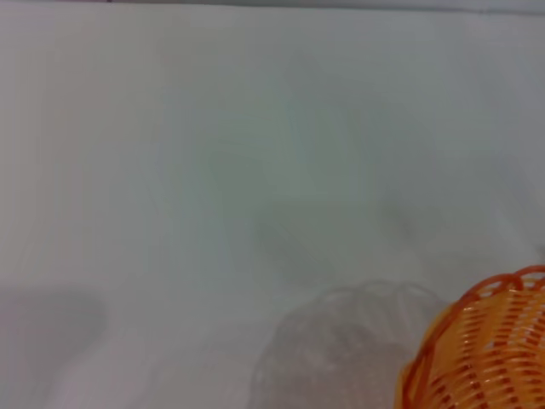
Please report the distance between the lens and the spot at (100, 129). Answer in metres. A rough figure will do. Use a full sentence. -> Seen from the camera, the spot at (100, 129) lies at a depth of 0.32m.
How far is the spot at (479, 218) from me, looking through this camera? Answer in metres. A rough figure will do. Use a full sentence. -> The photo places the spot at (479, 218) at a depth of 0.39m.
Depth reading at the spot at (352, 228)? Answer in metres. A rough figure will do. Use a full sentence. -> Along the camera's viewing axis, the spot at (352, 228) is 0.36m out.
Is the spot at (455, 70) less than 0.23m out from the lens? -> No
